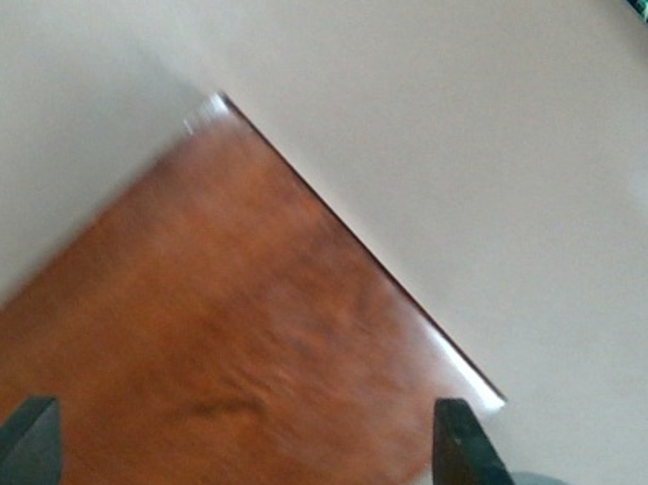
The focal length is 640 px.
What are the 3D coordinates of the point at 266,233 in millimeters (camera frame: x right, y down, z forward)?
(-36, -6, 391)

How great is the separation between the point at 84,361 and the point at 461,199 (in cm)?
37.2

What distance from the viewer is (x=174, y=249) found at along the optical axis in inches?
15.34

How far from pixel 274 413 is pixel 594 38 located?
465 millimetres

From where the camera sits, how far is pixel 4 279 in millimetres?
597

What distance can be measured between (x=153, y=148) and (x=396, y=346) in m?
0.323

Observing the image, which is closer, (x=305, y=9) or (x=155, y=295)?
(x=155, y=295)

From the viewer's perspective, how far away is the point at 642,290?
623mm

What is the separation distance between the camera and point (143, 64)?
0.589 meters

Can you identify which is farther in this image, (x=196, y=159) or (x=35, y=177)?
(x=35, y=177)

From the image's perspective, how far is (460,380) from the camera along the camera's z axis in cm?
40.1

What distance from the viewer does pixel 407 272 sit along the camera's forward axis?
2.006 feet

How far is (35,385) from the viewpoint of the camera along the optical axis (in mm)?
391

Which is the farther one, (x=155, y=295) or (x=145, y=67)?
(x=145, y=67)

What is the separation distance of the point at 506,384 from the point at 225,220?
0.360m

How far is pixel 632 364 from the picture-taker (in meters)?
0.627

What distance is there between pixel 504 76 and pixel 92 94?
39.4 centimetres

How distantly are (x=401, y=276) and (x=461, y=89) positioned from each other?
0.187 m

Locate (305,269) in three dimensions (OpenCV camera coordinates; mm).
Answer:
(-12, 16, 393)

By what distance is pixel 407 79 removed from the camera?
0.600 metres

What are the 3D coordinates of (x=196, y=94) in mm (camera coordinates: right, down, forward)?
(-122, -142, 593)
